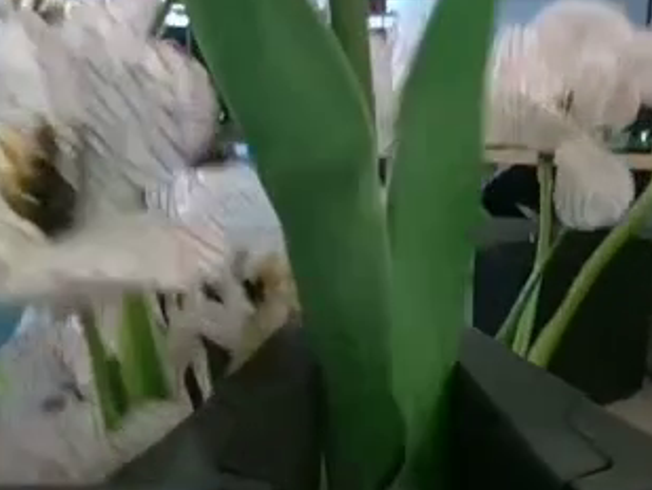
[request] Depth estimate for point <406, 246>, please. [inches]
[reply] 3.2 inches.
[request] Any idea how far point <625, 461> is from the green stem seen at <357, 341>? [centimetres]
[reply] 3.1 centimetres.
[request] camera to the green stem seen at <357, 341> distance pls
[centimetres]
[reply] 8.1 centimetres.
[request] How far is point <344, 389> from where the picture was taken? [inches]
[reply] 3.3 inches.
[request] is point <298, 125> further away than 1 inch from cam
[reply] Yes.
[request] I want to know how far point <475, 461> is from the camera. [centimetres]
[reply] 8.2 centimetres.
